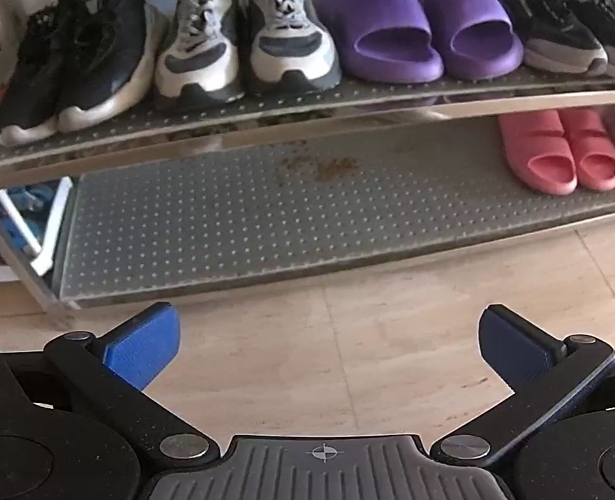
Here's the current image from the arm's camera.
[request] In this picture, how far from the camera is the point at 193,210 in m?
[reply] The depth is 0.774 m.
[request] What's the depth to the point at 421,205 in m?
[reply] 0.767 m.
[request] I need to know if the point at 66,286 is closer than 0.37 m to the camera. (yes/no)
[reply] No
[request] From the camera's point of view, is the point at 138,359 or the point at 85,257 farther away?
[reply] The point at 85,257 sits farther back.
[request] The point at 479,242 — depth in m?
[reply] It's 0.728 m away.
